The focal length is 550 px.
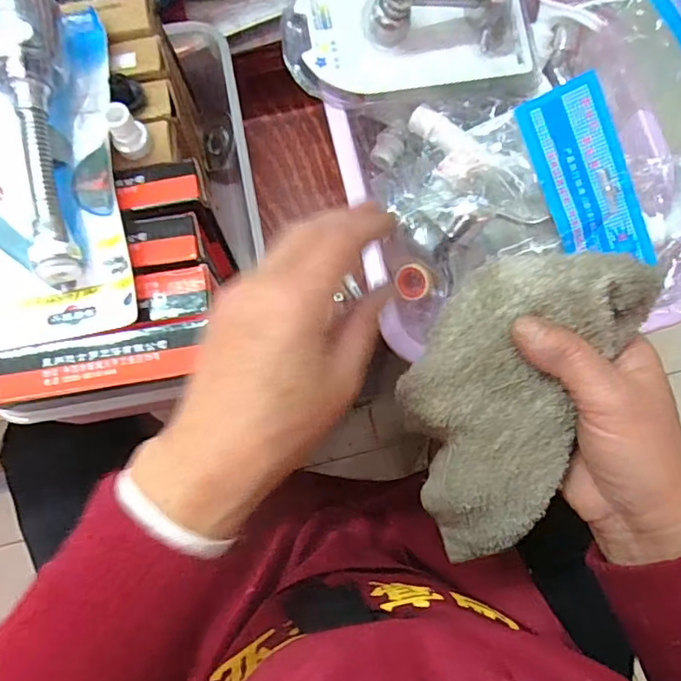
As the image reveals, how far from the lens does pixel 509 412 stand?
266 mm

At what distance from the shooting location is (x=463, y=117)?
1.377 ft

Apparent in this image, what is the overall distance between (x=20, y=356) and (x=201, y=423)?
0.144 meters

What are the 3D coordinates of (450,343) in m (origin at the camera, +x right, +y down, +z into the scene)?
(0.055, 0.002, 0.276)

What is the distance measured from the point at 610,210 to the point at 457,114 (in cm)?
13.8

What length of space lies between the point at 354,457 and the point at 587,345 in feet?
2.175

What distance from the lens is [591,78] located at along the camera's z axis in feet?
1.116

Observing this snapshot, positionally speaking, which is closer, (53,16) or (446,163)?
(53,16)

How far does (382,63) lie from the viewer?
0.400 metres

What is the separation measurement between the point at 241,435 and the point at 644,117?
36.2cm

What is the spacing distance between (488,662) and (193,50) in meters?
0.445

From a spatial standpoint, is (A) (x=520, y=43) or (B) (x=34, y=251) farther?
(A) (x=520, y=43)

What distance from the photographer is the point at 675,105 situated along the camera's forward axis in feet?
3.292

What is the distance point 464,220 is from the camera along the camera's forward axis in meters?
0.377

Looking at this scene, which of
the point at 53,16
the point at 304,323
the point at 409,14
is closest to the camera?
the point at 304,323

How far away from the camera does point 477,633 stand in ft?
0.713

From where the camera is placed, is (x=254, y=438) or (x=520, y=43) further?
(x=520, y=43)

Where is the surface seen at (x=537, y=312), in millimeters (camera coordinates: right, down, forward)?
(92, -12, 260)

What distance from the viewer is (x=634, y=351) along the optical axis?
26.1 centimetres

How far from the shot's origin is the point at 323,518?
55.6 cm

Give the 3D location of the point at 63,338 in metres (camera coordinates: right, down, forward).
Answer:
(-0.158, 0.000, 0.309)

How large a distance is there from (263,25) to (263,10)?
0.016 m

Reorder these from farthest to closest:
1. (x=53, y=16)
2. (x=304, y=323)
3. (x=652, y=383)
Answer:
(x=53, y=16), (x=652, y=383), (x=304, y=323)
